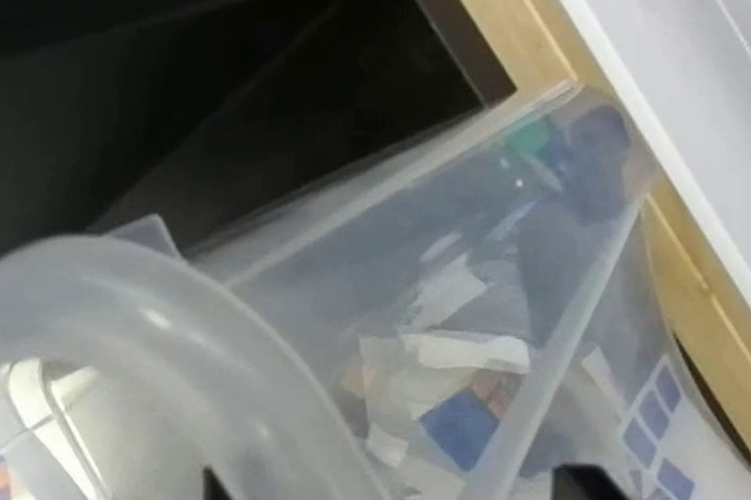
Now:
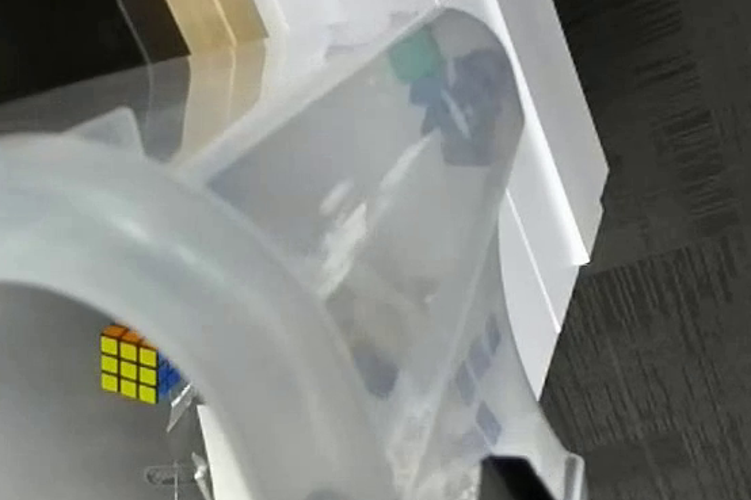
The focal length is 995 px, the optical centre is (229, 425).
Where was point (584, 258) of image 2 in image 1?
out of view
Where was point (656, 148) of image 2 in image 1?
out of view
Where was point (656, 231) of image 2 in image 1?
out of view
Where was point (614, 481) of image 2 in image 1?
out of view
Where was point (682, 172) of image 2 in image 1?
out of view
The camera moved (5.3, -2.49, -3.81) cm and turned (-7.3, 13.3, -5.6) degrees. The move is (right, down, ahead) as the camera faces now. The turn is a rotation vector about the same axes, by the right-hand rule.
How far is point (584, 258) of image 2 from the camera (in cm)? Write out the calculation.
Same point in image 1: out of view, so can't triangulate
Depth ≈ 92.2 cm
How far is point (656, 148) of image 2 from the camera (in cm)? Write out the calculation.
Same point in image 1: out of view, so can't triangulate
Depth ≈ 124.0 cm
